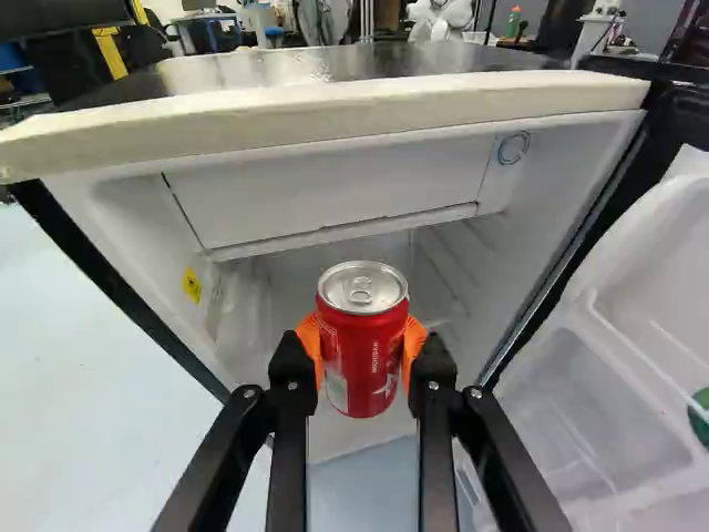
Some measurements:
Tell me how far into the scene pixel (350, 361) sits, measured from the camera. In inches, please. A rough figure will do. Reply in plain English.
The depth of pixel (350, 361) is 7 in.
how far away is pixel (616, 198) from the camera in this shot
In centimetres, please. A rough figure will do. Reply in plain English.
The distance from the camera to pixel (616, 198) is 24 cm.
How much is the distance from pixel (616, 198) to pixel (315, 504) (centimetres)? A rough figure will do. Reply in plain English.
The direct distance between pixel (616, 198) and pixel (315, 504) works out to 81 cm.
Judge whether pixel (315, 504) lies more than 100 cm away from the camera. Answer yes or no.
No
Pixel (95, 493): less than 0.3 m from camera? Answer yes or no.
No
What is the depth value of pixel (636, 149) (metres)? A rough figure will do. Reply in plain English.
Measured from the camera, pixel (636, 149) is 0.21 m away.
